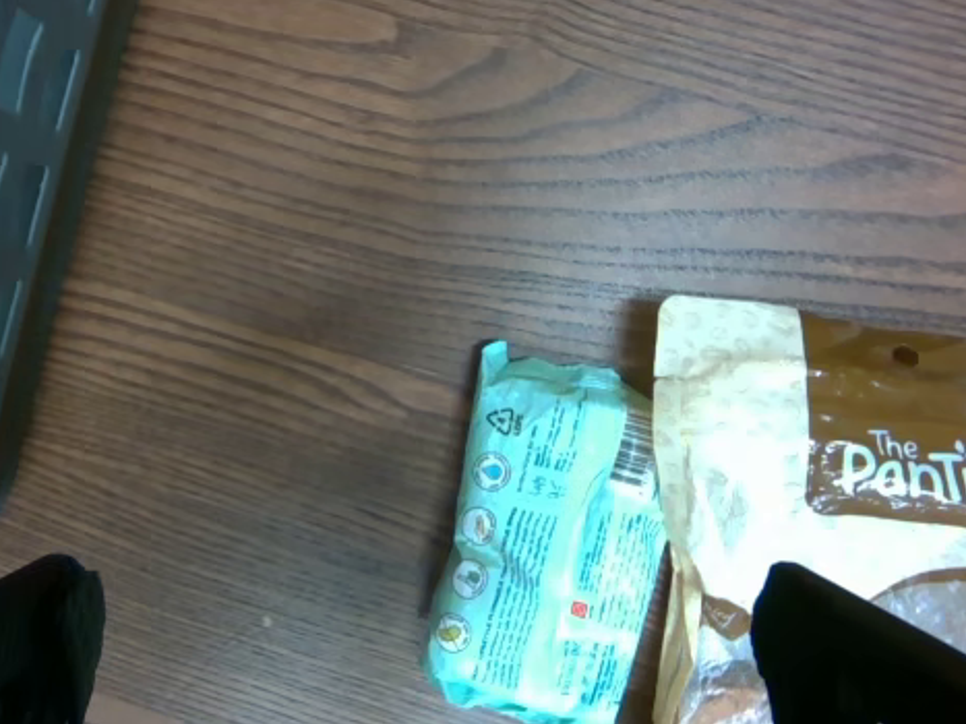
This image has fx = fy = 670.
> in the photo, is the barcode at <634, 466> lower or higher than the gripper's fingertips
Higher.
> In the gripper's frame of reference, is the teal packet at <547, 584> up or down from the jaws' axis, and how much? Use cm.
9.6 cm down.
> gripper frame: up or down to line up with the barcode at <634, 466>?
Down.
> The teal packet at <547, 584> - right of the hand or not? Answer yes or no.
Yes.
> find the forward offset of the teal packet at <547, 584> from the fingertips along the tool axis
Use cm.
9.9 cm.
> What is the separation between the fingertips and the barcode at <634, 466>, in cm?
15.1 cm.
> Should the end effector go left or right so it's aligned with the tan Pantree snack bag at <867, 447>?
Right.
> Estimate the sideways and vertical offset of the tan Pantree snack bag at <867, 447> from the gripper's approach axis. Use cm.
13.0 cm to the right, 3.6 cm down.
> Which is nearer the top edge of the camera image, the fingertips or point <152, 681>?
The fingertips.
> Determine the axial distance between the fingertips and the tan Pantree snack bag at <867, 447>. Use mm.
91 mm.
